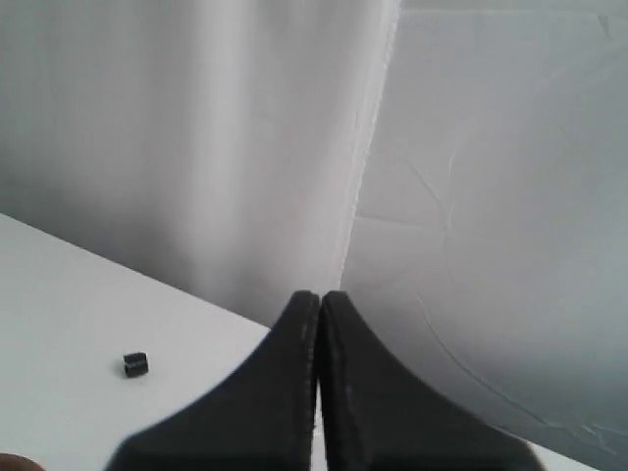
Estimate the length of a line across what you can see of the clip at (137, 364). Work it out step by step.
Actual size ≈ 2.5 cm
Opposite edges: (124, 367), (148, 362)
Size in pixels = √((148 - 124)² + (367 - 362)²) = 25 px
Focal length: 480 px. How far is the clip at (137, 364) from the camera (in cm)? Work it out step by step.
Distance = focal length · actual size / size in pixels = 480 · 2.5 / 25 = 48.0 cm
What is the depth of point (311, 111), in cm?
61.0
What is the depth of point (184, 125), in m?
0.719
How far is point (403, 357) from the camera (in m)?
0.659
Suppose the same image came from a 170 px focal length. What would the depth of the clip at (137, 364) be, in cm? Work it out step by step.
Distance = focal length · actual size / size in pixels = 170 · 2.5 / 25 = 17.0 cm
